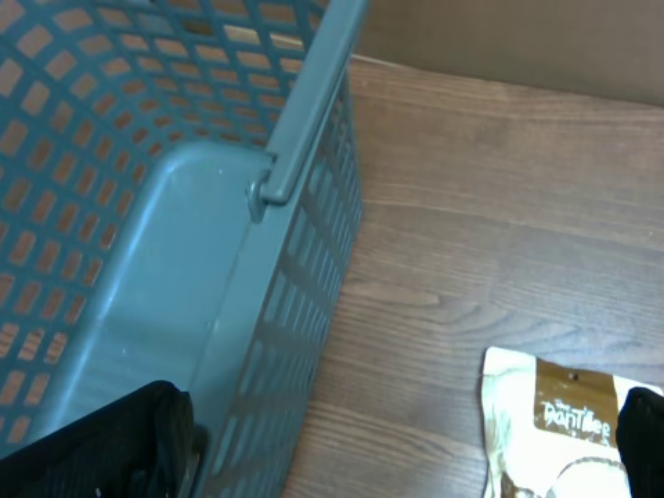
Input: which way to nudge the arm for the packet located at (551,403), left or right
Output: That's right.
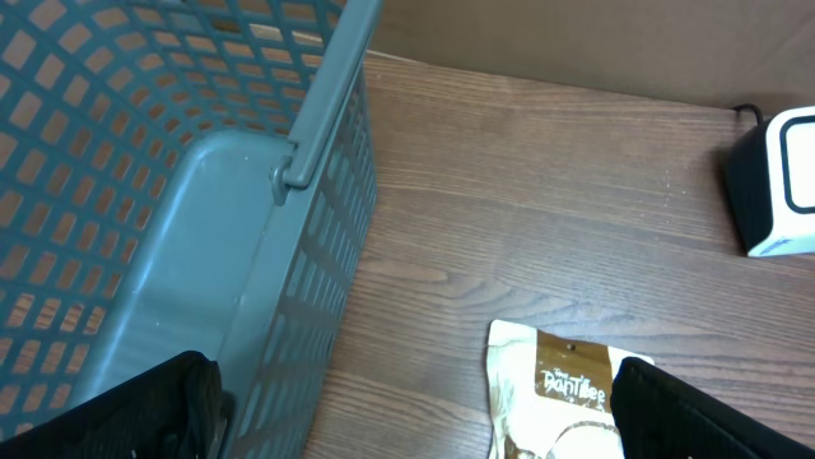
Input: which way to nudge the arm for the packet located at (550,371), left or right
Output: That's right.
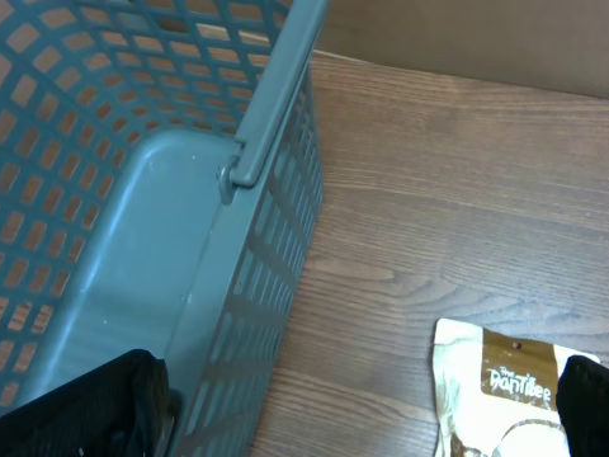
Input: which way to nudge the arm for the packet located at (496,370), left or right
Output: That's right.
